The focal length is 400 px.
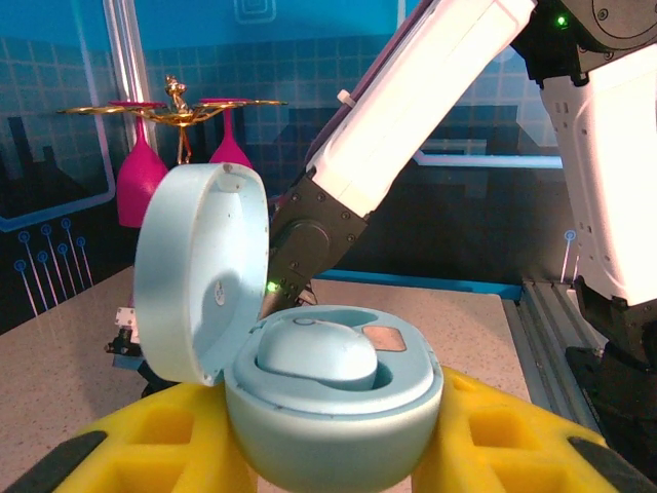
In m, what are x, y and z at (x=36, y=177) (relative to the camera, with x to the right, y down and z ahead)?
(-0.452, -0.106, 0.612)

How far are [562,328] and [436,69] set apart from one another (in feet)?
1.460

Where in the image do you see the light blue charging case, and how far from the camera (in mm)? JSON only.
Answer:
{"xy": [334, 411], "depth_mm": 56}

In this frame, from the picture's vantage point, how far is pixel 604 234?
0.314 metres

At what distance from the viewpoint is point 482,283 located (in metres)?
0.713

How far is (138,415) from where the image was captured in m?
0.064

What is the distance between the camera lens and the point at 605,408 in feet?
1.279

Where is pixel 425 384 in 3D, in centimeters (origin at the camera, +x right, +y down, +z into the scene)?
(1.6, 2.2, 6.4)

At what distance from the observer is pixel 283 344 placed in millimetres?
67

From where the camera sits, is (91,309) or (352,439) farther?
(91,309)

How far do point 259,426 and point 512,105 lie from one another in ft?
2.220

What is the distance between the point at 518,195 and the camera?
654 mm

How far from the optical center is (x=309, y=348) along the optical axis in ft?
0.215

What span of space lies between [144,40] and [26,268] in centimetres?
45.7

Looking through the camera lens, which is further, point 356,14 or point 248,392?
point 356,14

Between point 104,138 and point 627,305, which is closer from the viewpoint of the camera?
point 627,305

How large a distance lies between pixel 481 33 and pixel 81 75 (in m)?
0.687

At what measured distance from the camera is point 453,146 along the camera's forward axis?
658 millimetres
